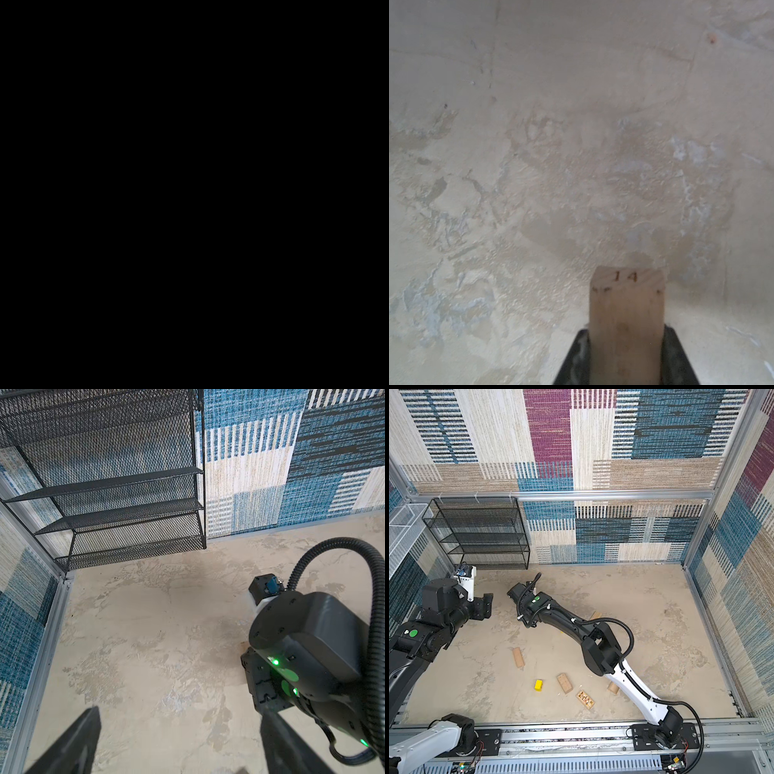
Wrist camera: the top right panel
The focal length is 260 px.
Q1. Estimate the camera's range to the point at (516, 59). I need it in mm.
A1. 186 millimeters

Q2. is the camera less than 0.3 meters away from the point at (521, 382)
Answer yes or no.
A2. yes

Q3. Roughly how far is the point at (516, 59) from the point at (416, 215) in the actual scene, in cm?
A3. 12.0 centimeters

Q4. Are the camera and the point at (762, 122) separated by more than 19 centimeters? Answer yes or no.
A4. no

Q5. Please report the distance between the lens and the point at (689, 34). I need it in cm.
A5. 14.6 centimeters

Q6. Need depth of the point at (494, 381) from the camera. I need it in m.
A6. 0.164 meters

